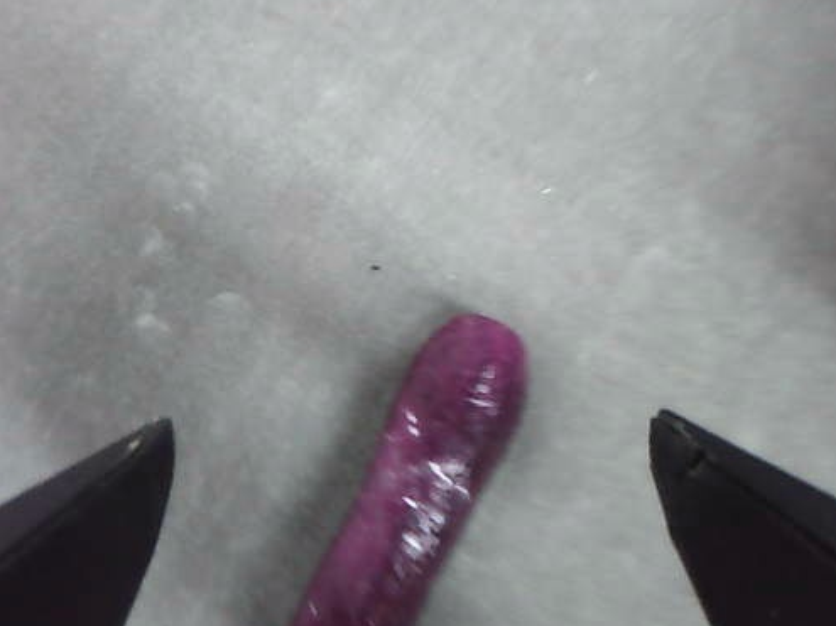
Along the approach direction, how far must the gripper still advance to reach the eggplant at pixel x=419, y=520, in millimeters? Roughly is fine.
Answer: 81 mm
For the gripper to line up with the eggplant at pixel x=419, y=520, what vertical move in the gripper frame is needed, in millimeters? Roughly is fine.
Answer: down 79 mm
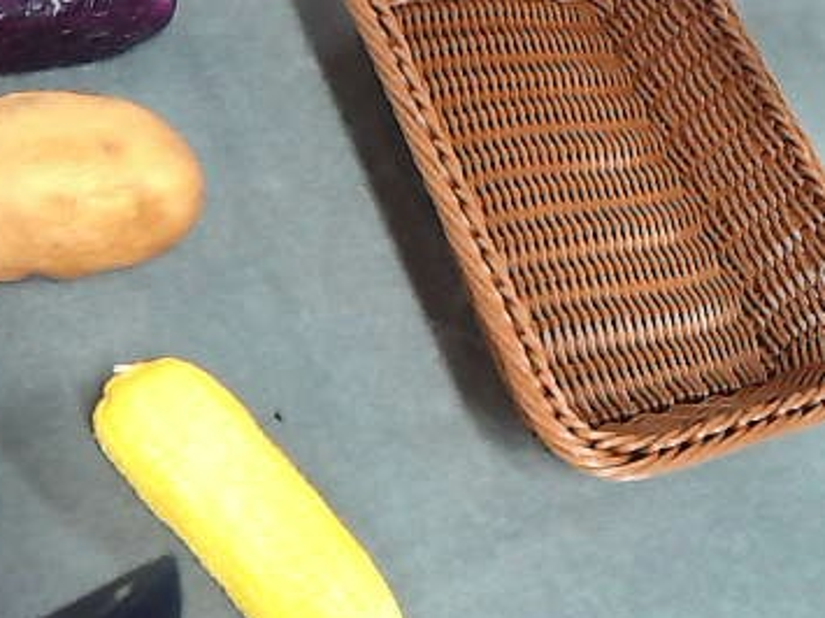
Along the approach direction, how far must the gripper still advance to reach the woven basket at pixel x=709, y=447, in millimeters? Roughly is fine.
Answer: 234 mm
